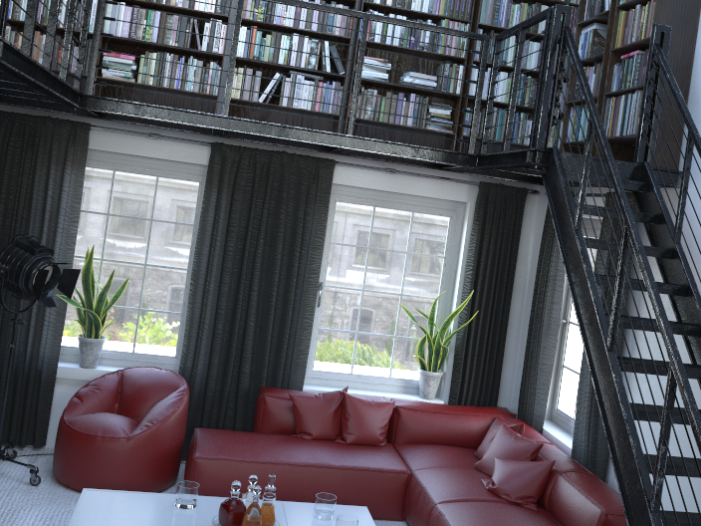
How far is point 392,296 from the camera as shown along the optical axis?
7139mm

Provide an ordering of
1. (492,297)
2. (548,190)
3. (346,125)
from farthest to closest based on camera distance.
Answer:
(492,297)
(346,125)
(548,190)

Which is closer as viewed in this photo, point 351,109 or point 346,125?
point 351,109

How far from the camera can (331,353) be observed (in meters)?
7.10

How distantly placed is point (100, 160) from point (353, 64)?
2.03m

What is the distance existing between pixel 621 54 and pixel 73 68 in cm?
376

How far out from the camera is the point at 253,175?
6.66m

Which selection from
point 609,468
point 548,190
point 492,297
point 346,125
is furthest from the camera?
point 492,297

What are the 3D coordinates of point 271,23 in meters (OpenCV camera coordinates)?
(-0.58, -1.74, 6.37)

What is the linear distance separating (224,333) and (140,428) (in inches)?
42.7

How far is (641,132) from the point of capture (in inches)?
197

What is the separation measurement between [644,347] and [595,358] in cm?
141

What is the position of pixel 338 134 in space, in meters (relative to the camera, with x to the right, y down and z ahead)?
(-0.08, -0.85, 5.86)

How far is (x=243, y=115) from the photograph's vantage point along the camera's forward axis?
6.68 m

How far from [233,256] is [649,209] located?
3.15m

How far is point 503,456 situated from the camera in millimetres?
5917

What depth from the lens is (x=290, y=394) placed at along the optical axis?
643 centimetres

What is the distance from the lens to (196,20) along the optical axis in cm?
633

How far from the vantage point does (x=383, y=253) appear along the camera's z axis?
710cm

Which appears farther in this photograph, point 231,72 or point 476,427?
point 476,427

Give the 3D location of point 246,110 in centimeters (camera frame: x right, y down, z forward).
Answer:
(-79, -116, 668)

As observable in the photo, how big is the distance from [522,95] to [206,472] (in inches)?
141
